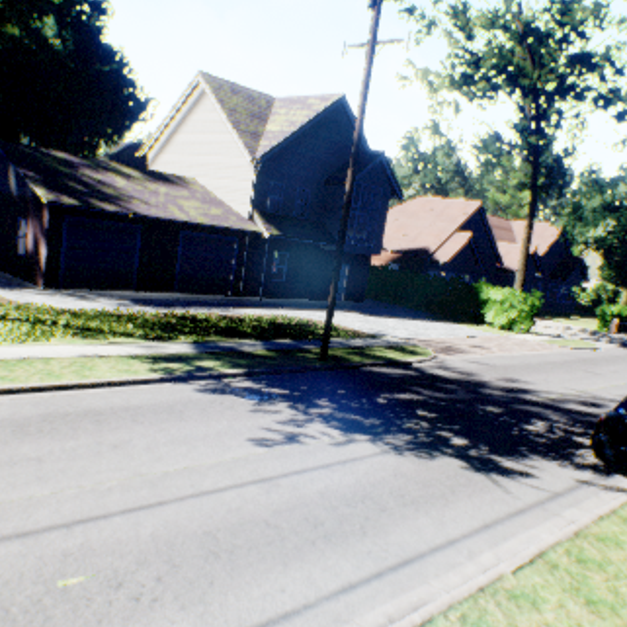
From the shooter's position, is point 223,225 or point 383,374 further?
point 223,225

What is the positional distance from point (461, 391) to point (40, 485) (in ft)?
40.8

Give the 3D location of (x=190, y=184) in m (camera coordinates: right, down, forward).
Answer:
(-6.58, -6.83, 33.91)

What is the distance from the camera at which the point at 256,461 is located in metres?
10.1

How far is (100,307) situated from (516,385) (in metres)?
14.8

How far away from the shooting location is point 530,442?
44.8 feet

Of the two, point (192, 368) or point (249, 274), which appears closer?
point (192, 368)

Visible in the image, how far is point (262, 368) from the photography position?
54.2 ft

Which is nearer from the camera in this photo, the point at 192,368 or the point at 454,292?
the point at 192,368

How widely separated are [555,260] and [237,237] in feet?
123

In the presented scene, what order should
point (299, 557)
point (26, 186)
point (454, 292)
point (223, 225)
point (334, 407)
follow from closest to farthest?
point (299, 557) → point (334, 407) → point (26, 186) → point (223, 225) → point (454, 292)

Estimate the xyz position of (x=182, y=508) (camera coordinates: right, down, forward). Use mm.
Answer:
(-1721, 2579, 8094)

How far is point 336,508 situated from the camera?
8.79m

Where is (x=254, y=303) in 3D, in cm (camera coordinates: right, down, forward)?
(-287, -42, 3071)

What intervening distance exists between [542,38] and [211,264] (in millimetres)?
19681

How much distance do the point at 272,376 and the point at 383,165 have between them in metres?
22.8

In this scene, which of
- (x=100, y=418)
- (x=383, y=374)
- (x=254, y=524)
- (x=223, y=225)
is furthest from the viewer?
(x=223, y=225)

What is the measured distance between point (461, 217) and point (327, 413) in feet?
114

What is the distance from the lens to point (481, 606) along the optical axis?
662cm

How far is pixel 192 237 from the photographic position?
30.0m

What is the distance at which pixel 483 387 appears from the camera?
18784 mm

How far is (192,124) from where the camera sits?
3555 centimetres

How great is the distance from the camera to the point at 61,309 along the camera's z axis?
2097cm
